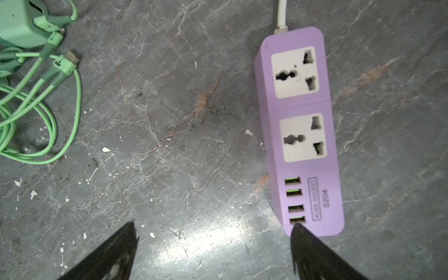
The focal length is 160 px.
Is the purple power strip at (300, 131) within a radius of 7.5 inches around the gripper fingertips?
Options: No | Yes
Yes
